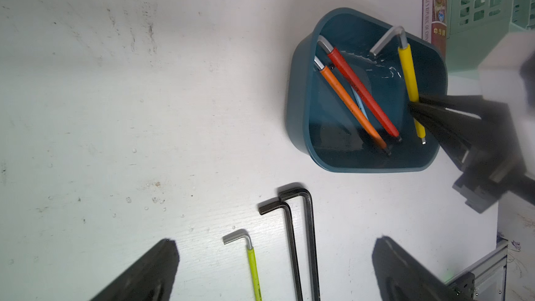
[request] Hey, is the hex key at pixel x=277, y=205 within 80 mm of your fingertips right now?
[reply] No.
